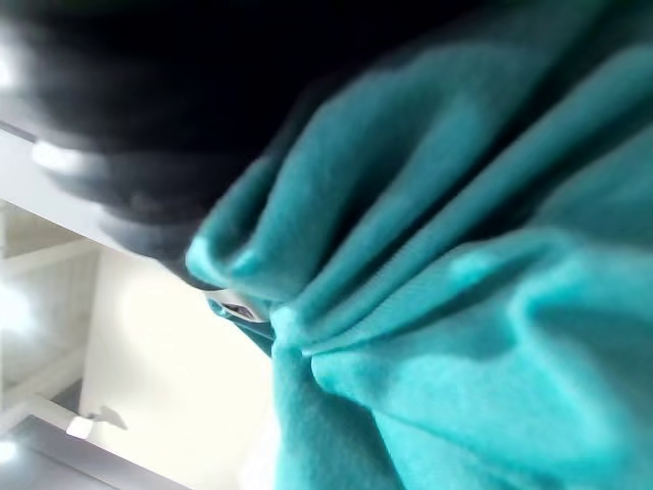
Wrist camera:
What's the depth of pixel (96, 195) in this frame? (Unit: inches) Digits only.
2.6
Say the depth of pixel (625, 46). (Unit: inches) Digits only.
1.7
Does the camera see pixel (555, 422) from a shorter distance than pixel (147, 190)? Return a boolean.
true
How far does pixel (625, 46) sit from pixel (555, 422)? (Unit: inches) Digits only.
2.2
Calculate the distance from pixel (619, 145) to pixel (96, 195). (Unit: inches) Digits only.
3.7
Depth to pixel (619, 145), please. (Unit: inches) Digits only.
1.7
